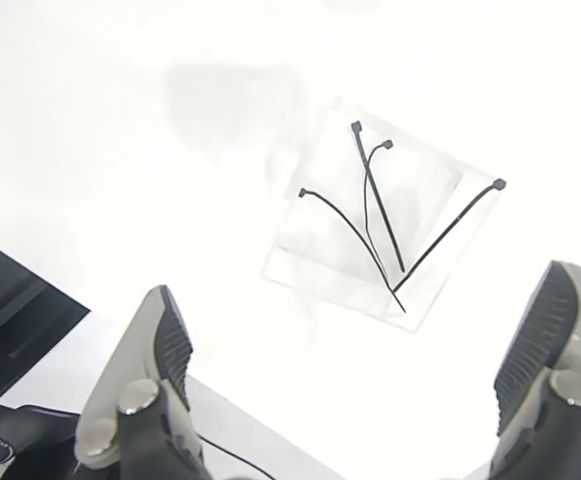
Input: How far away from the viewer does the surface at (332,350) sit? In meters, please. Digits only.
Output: 0.246
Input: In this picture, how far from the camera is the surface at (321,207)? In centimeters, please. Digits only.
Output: 21.5
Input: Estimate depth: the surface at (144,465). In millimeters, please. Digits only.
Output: 72
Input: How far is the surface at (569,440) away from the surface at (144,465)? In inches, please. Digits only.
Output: 3.2
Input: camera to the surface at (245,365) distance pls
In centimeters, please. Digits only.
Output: 25.3
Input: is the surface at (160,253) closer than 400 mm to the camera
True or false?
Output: true
